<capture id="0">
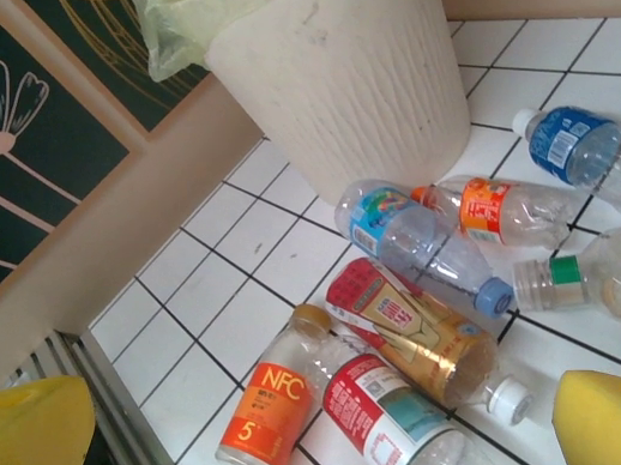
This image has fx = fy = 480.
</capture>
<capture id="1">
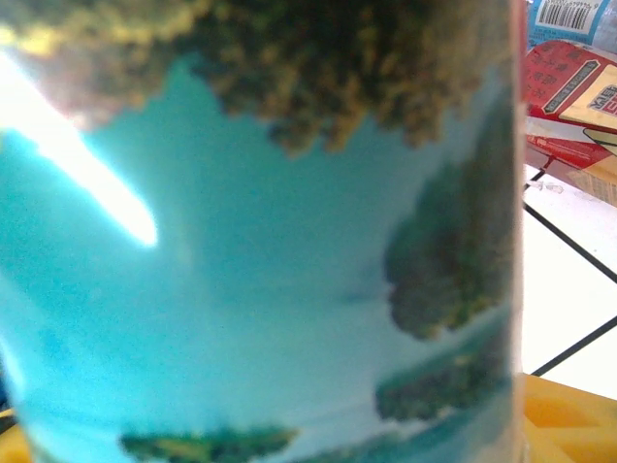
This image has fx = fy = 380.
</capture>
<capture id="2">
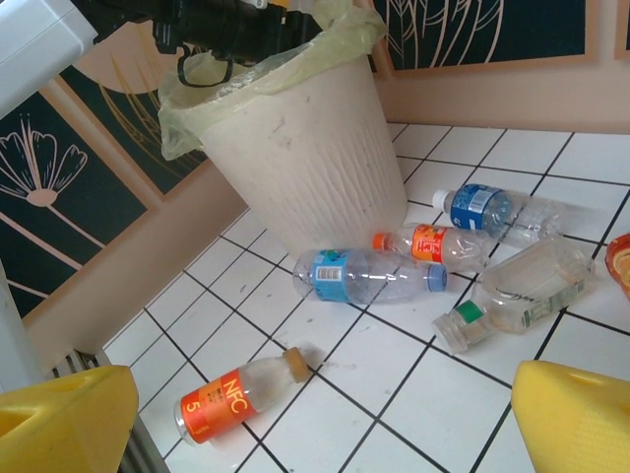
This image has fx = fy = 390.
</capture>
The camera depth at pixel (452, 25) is 587 mm.
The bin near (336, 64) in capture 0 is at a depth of 388 mm.
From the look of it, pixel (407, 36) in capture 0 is 405 mm from the camera.
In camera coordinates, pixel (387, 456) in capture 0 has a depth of 322 mm.
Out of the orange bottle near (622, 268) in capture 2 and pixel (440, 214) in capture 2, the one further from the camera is pixel (440, 214) in capture 2.
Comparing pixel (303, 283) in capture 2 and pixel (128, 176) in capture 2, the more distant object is pixel (128, 176) in capture 2.
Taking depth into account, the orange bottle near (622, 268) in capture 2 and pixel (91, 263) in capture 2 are 796 mm apart.
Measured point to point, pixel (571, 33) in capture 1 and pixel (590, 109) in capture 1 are 70 mm apart.
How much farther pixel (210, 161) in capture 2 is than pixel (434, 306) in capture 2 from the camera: 368 mm.
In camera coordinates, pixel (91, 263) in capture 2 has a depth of 726 mm.
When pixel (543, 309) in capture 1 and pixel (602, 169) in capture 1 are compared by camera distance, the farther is pixel (543, 309) in capture 1.
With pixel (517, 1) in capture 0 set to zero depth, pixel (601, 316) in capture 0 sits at -262 mm.
